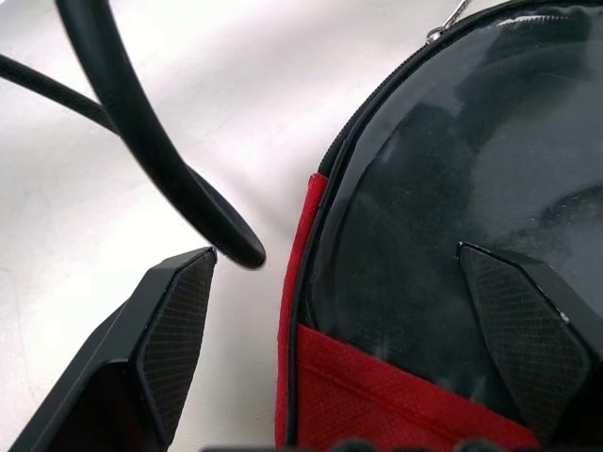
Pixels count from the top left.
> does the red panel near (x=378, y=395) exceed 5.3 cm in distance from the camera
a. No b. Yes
b
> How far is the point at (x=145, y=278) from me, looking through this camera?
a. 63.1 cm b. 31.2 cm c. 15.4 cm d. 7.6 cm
d
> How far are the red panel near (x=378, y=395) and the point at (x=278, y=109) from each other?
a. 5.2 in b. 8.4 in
a
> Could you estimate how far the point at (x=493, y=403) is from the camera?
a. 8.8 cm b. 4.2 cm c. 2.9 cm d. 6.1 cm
a
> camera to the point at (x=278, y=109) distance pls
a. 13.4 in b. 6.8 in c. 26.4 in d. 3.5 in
b
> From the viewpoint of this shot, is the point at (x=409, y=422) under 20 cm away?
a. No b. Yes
b
